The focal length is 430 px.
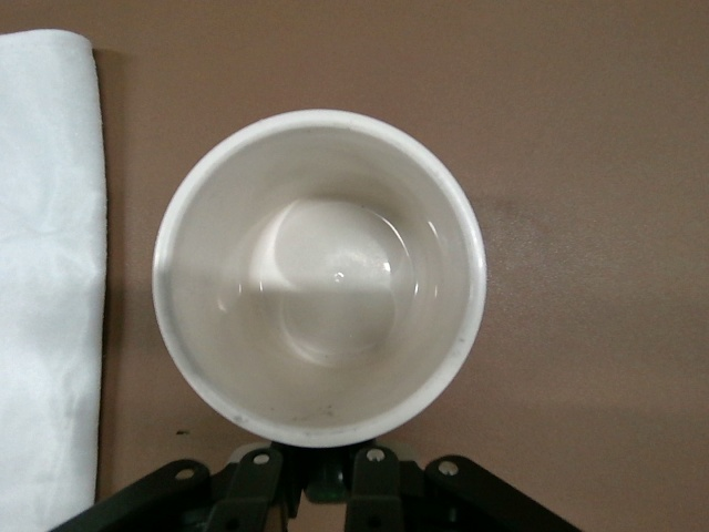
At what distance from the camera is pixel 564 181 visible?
201 mm

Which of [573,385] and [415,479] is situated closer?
[415,479]

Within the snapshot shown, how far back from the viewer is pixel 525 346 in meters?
0.198

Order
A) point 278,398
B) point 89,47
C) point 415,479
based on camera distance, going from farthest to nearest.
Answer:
point 89,47 → point 278,398 → point 415,479

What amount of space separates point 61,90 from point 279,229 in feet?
0.437

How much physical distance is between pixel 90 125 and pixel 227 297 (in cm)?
12.9

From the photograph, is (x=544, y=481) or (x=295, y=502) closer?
(x=295, y=502)

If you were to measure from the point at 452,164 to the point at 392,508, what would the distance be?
0.157 m

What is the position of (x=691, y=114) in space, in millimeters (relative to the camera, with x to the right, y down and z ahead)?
(157, -72, 199)

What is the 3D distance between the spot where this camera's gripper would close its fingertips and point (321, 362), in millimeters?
35

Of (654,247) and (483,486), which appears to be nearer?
(483,486)

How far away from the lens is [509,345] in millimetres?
199

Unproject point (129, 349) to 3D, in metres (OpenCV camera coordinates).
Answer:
(-0.113, 0.041, 0.211)

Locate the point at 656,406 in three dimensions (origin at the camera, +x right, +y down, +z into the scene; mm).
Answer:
(136, 63, 193)

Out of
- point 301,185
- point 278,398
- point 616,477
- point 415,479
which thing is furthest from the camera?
point 616,477

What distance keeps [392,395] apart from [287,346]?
0.071 metres

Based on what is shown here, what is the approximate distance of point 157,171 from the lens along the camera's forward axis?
0.704ft

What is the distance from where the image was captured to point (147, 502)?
0.098m

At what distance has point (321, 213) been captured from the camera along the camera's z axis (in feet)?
0.623

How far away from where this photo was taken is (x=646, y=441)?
192 millimetres

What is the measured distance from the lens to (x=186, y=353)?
0.396 feet

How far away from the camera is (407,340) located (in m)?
0.188

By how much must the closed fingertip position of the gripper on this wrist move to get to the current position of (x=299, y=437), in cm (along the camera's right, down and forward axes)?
(-0.6, -1.1, -4.0)

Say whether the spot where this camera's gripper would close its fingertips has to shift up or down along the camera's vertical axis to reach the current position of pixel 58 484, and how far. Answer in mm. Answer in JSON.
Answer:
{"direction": "down", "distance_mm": 43}

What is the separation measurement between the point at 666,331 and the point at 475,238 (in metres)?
0.134

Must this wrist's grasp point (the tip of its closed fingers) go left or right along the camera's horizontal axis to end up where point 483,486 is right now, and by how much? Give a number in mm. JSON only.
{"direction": "right", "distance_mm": 41}

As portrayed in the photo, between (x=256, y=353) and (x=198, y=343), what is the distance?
3.8cm
